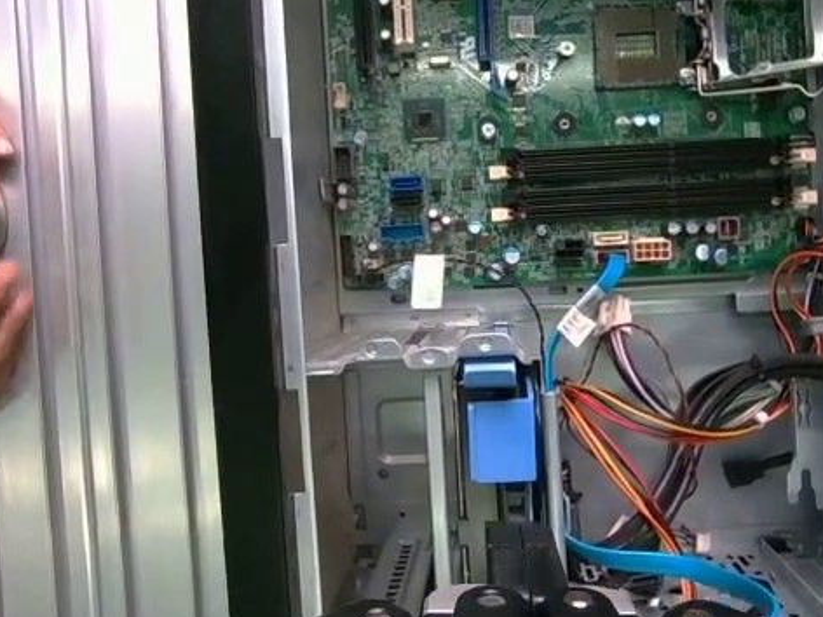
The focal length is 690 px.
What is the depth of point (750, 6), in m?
0.35
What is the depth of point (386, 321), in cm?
36.1
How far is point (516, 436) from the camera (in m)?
0.22
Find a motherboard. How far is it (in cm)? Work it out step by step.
Location: (562, 33)
Opposite edges: (330, 76), (807, 62)
Apparent span = √((807 − 330)² + (76 − 62)²) = 477 px
Physical span ≈ 23.6 cm
Depth = focal length × physical span ÷ apparent span = 690 × 23.6 ÷ 477 = 34.1 cm
